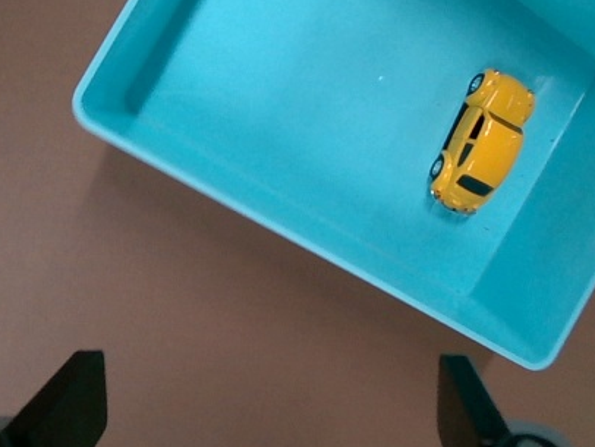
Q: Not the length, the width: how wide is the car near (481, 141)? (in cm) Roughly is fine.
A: It's about 5 cm across.
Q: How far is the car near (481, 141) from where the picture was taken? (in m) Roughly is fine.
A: I'd estimate 0.40 m.
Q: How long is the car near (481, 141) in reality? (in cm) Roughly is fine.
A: Somewhere around 11 cm.
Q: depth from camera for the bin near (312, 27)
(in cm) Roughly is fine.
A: 40 cm.
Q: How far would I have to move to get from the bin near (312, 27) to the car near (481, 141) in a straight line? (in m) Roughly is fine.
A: I'd say 0.14 m.
